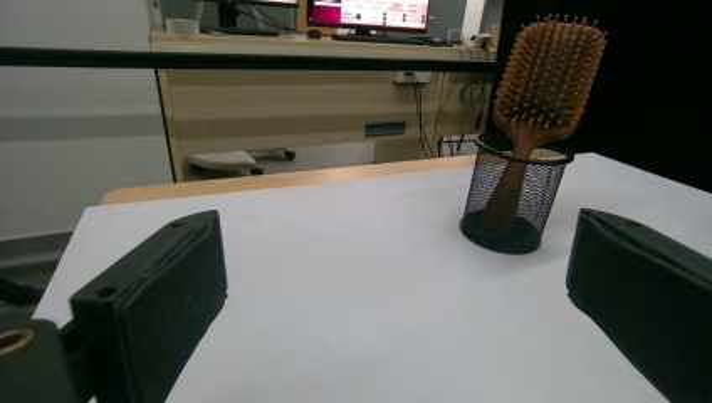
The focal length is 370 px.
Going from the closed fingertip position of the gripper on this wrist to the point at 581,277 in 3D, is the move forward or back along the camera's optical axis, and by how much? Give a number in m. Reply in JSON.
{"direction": "back", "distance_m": 0.028}

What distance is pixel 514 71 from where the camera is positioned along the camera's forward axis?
36.8 cm

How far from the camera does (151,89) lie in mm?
1225

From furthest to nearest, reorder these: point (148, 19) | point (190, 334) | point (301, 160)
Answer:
point (301, 160)
point (148, 19)
point (190, 334)

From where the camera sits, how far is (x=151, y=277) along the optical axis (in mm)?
62

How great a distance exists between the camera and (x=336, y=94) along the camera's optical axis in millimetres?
1526

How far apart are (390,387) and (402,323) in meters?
0.05

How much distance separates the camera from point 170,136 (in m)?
1.32

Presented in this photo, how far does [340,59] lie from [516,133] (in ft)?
2.89

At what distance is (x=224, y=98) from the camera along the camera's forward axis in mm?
1357

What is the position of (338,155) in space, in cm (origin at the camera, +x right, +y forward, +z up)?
(-11.8, 237.2, 30.0)

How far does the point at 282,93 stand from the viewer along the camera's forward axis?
4.711 ft

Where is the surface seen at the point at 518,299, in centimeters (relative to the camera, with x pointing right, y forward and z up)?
(13.0, 29.3, -7.9)

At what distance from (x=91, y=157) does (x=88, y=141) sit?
0.172ft

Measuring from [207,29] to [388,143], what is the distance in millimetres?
1065

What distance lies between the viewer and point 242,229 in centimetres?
36.8

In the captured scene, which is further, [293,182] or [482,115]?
[482,115]

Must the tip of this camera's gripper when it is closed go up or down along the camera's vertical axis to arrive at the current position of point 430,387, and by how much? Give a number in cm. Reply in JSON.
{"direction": "down", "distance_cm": 10.4}

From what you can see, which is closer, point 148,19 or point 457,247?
point 457,247

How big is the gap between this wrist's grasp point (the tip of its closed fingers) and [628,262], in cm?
6.1

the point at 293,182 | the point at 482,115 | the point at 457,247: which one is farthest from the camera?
the point at 482,115

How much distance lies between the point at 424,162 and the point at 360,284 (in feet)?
1.26

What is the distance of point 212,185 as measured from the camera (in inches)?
19.74

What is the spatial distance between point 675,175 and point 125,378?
1.33 meters

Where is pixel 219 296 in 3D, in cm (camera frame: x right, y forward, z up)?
(-3.3, 8.8, -2.3)

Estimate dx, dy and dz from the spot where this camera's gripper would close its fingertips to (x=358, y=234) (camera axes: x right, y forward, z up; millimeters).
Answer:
(-8, 259, -26)

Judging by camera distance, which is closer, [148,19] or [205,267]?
[205,267]
